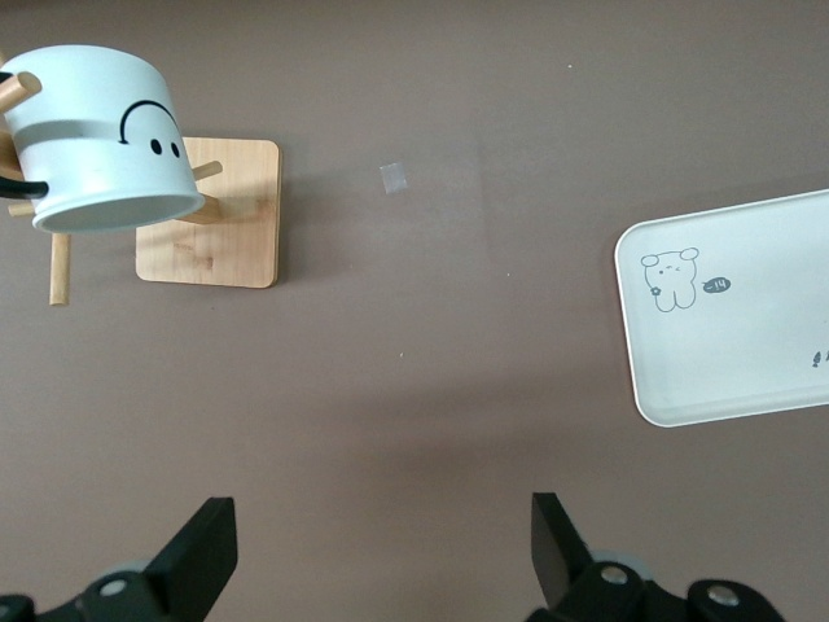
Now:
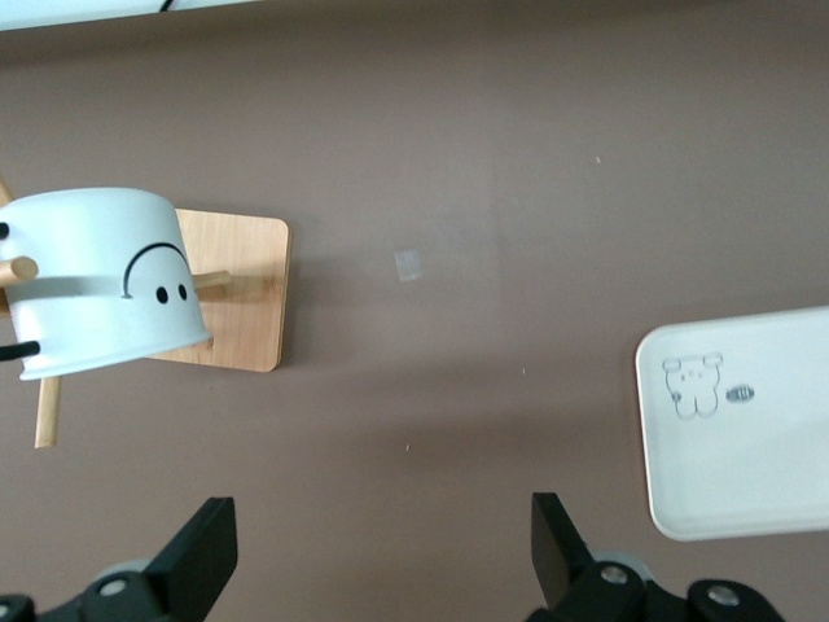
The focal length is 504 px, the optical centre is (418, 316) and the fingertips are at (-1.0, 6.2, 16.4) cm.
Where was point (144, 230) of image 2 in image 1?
[137, 86]
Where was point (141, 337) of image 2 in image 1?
[138, 180]
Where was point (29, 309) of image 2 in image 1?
[36, 151]
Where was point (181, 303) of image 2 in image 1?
[175, 159]
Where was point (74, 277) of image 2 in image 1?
[76, 121]
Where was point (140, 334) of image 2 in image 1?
[137, 177]
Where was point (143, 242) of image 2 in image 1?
[137, 97]
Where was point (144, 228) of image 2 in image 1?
[137, 85]
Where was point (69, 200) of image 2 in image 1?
[68, 52]
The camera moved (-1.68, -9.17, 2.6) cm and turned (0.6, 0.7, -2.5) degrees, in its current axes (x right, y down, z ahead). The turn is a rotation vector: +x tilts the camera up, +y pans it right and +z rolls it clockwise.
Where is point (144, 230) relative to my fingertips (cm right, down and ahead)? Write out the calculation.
Same point in image 1: (137, 86)
Lens distortion: small
With the camera's turn undone = (137, 86) rotated by (-0.6, -0.7, 2.5) degrees = (141, 79)
Parallax in y = 79 - 230 = -151 px
Pixels from centre = 79 - 316 = -237 px
Depth = (focal length * move down - pixels from centre * move ahead) / parallax = (504 * (-9.17) - (-237) * 2.6) / (-151) = (-4621.68 - (-616.2)) / (-151) = -4005.48 / (-151) = 26.5 cm
Right of the camera ≈ -14.6 cm
Down from the camera ≈ -4.6 cm
From the fingertips = (right, down, depth) - fingertips = (-14.6, -4.6, 26.5) - (-1.0, 6.2, 16.4) = (-13.6, -10.8, 10.1) cm
Between the fingers? no
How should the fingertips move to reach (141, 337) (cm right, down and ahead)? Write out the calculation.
Same point in image 1: (138, 180)
Lens distortion: small
With the camera's turn undone = (138, 180) rotated by (-0.6, -0.7, 2.5) degrees = (137, 172)
Parallax in y = 172 - 337 = -165 px
Pixels from centre = 172 - 316 = -144 px
Depth = (focal length * move down - pixels from centre * move ahead) / parallax = (504 * (-9.17) - (-144) * 2.6) / (-165) = (-4621.68 - (-374.4)) / (-165) = -4247.28 / (-165) = 25.7 cm
Right of the camera = (x - centre x) * depth / focal length = (141 - 418) * 25.7 / 504 = -14.1 cm
Down from the camera = (y - centre y) * depth / focal length = (337 - 316) * 25.7 / 504 = 1.1 cm
From the fingertips = (right, down, depth) - fingertips = (-14.1, 1.1, 25.7) - (-1.0, 6.2, 16.4) = (-13.1, -5.1, 9.3) cm
Between the fingers? no
